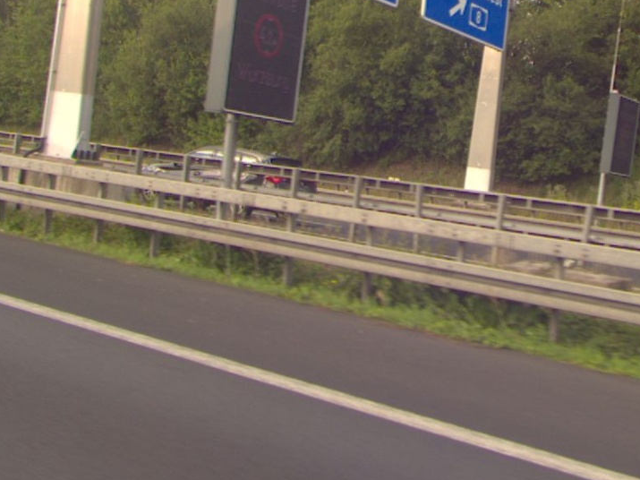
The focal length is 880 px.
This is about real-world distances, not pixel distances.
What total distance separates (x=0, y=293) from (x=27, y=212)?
8.27 metres

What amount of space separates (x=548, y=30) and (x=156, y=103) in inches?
839

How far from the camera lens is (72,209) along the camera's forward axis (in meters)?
14.5

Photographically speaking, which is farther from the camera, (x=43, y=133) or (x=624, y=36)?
(x=624, y=36)

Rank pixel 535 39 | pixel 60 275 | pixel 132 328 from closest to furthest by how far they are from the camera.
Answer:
pixel 132 328
pixel 60 275
pixel 535 39

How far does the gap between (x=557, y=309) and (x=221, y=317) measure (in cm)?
364

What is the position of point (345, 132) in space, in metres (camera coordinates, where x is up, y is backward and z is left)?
(4.38, -37.63, -1.20)

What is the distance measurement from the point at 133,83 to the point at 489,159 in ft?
67.8

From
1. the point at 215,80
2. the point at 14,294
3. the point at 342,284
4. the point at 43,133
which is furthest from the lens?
the point at 43,133

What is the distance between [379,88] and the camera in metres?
35.3

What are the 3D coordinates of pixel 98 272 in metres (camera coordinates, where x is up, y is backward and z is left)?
(-0.38, -11.49, 2.70)

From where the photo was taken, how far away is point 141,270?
12132 millimetres

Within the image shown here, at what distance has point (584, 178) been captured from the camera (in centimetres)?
3195

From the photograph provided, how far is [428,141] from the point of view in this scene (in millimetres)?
36105

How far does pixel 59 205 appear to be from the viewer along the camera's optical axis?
14.7 metres

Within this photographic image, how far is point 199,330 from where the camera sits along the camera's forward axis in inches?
328

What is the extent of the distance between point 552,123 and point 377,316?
2291cm

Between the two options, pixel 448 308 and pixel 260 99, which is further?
pixel 260 99

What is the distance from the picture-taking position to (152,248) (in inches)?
556

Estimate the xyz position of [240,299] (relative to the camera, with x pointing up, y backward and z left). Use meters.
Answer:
(-0.67, -10.63, 0.89)

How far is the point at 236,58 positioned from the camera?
13.8 m

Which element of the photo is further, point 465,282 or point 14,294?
point 465,282

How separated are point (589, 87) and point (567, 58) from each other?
1923 mm
